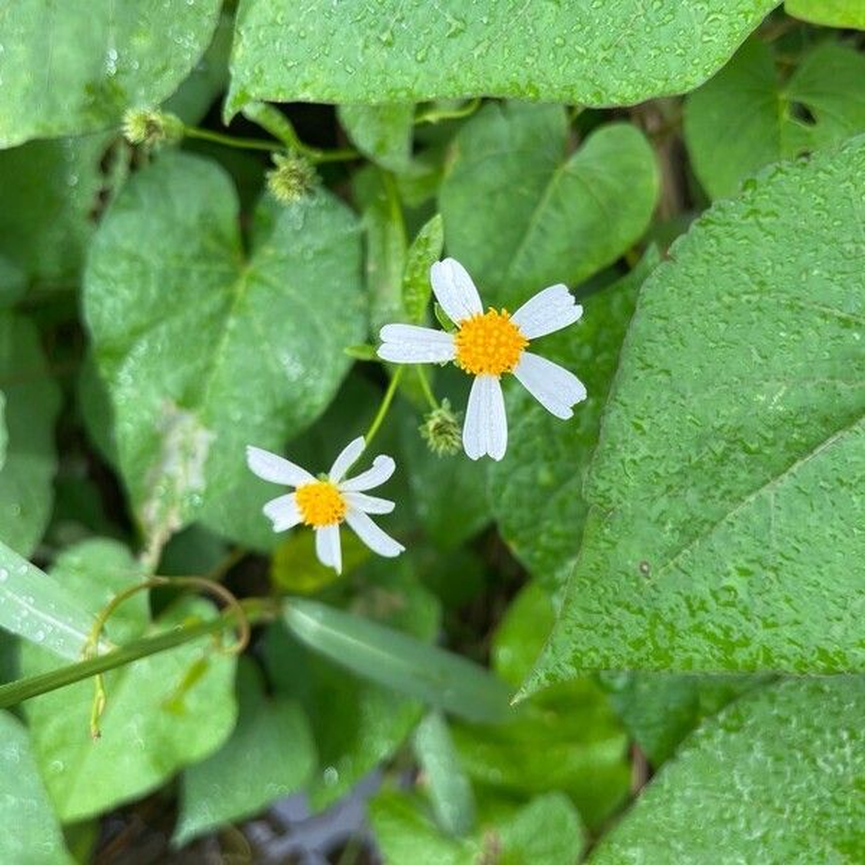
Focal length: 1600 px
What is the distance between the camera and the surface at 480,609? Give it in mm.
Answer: Roughly 371 millimeters
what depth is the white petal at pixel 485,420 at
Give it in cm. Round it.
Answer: Roughly 24 centimeters
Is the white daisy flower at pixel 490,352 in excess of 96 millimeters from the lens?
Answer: Yes
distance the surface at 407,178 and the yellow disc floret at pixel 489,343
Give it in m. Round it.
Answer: Roughly 0.05 meters
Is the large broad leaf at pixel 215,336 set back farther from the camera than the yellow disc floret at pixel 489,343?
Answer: Yes
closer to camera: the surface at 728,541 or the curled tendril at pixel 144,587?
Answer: The surface at 728,541
